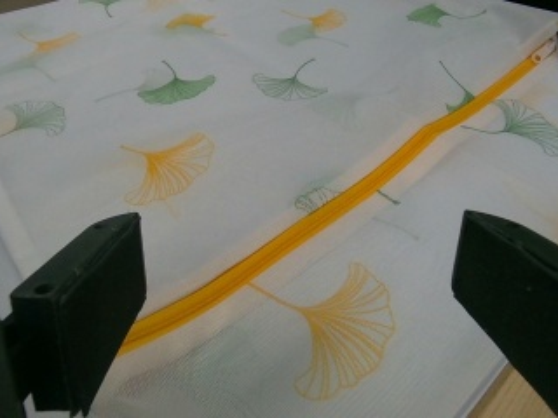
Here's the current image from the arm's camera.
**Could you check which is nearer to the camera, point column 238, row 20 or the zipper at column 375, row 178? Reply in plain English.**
Going with the zipper at column 375, row 178.

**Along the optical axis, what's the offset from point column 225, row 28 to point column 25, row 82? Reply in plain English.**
Roughly -6.1 cm.

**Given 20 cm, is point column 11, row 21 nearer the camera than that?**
No.

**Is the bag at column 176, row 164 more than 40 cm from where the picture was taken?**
No.

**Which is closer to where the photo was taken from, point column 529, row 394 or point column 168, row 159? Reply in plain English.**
Point column 529, row 394 sits closer.

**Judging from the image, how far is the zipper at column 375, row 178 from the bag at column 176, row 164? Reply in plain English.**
Roughly 10.4 cm in a straight line.

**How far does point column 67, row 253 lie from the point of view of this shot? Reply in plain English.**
Somewhere near 7.1 cm.

